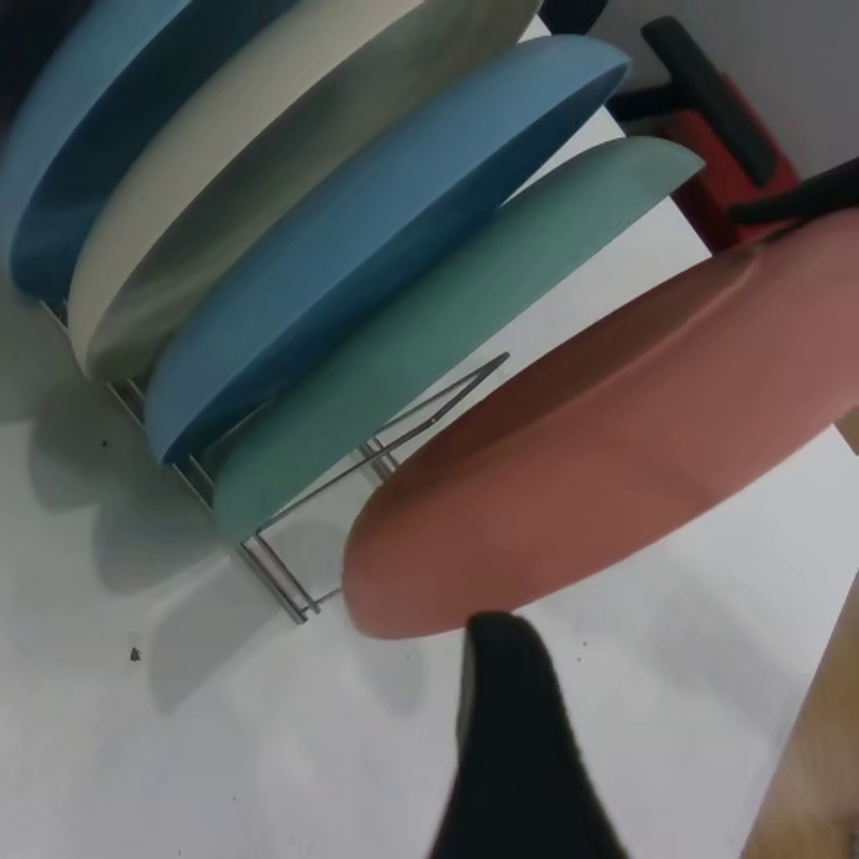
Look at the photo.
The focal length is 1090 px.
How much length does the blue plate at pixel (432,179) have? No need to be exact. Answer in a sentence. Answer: The estimated length of the blue plate at pixel (432,179) is 16 centimeters.
